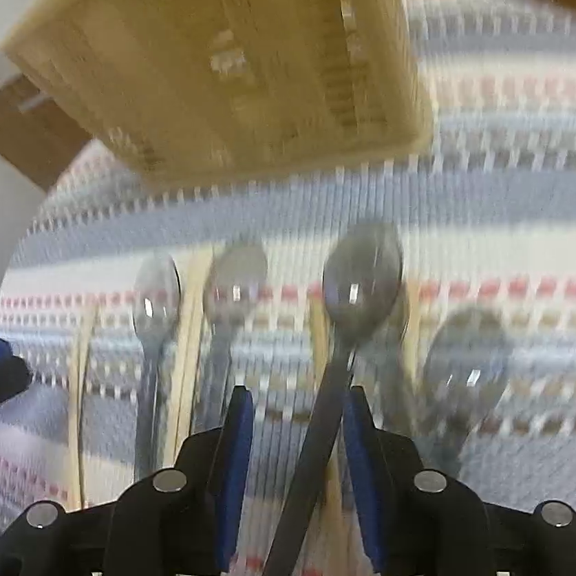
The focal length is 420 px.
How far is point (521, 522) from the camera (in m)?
0.068
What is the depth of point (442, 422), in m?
0.154
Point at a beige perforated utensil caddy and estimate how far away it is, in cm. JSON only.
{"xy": [234, 40], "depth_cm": 14.5}
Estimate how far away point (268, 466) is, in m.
0.173
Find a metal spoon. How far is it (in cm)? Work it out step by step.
Pixel: (238, 273)
Opposite edges: (198, 398), (248, 241)
Size in the image = √((248 - 198)² + (398 - 241)²) = 165 px
Real size ≈ 8.4 cm
Distance = focal length × real size / size in the image = 420 × 8.4 / 165 = 21.4 cm
